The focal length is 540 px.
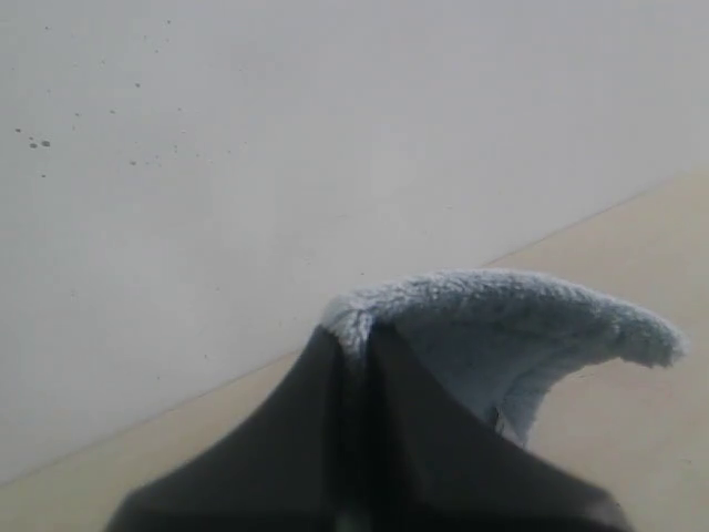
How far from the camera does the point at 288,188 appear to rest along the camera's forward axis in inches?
24.23

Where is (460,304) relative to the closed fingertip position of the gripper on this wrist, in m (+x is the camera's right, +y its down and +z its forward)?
(0.025, -0.016, 0.016)

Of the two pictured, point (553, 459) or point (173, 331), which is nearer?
point (553, 459)

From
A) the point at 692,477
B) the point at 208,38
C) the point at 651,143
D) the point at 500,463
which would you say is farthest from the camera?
the point at 651,143

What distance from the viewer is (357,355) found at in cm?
10.5

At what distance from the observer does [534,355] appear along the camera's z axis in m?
0.157

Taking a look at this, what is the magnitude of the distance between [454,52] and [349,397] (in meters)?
0.595

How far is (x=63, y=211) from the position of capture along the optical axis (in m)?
0.532

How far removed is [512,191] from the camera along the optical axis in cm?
75.1

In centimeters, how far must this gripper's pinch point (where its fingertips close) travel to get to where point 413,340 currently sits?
2.3

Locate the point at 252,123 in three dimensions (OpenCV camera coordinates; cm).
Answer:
(-10.5, -12.3, 57.1)

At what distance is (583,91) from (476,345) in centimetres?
68.5

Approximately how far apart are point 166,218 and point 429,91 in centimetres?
33.0

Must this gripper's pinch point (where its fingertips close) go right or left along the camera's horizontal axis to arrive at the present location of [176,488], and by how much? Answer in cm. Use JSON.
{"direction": "left", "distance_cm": 2.0}

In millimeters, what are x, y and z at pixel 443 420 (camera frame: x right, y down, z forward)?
(13, 25, 77)

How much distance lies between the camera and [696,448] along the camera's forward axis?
441 mm

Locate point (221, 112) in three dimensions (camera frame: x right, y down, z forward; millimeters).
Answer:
(-133, -131, 554)

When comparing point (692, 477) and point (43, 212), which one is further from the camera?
point (43, 212)

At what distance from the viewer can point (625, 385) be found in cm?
51.9

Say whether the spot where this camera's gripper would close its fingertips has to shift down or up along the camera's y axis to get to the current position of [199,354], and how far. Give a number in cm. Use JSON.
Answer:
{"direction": "down", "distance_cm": 10.1}

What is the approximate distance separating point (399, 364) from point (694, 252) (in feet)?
2.389

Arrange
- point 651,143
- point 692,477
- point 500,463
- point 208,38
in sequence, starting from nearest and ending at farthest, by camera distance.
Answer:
point 500,463 → point 692,477 → point 208,38 → point 651,143

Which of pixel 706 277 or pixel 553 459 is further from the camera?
pixel 706 277

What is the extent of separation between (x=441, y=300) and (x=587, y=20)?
68.9 centimetres

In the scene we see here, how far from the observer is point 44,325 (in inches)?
22.26

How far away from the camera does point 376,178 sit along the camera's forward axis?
65.6cm

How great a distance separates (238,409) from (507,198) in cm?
44.5
